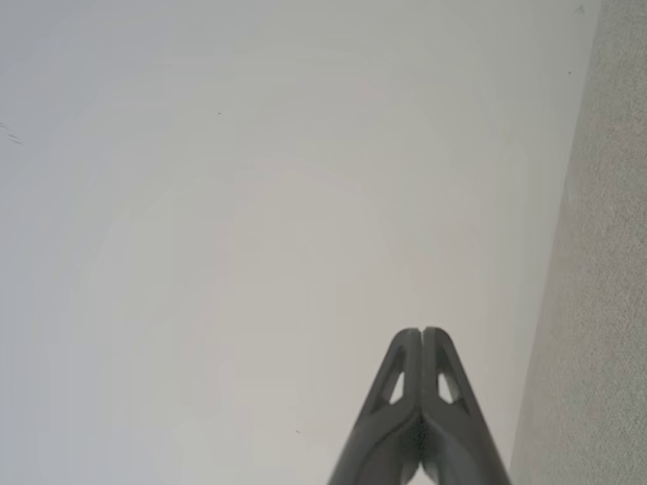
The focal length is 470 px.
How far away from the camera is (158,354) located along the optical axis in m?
0.74

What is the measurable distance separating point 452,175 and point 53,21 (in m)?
0.47

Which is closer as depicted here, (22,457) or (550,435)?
(550,435)

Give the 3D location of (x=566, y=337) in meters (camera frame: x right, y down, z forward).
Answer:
(0.177, 0.070, 0.321)

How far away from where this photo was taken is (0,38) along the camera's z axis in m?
0.58

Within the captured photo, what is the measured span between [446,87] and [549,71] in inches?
4.72

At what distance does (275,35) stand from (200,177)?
0.629 ft

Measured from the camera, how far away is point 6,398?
74.4 cm

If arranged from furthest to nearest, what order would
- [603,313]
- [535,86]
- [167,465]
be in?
[167,465]
[535,86]
[603,313]

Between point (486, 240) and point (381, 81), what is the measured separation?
24.2 cm

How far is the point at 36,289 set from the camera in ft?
2.33

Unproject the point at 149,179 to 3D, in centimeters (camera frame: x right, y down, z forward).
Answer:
(-20.7, -7.6, 63.2)

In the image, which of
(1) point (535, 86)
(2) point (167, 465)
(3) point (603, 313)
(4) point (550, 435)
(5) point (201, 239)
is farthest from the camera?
(2) point (167, 465)

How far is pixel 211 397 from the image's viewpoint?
766mm

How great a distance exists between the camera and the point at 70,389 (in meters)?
0.76

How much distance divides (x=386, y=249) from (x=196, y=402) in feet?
1.28

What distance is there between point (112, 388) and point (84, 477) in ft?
0.53

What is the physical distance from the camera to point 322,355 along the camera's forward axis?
66.8cm

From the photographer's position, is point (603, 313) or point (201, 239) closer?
point (603, 313)

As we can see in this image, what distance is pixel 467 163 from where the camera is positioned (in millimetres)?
570

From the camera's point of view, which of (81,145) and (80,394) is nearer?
(81,145)

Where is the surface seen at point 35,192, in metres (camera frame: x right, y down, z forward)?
(-0.347, -0.060, 0.657)

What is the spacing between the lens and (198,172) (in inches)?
24.46
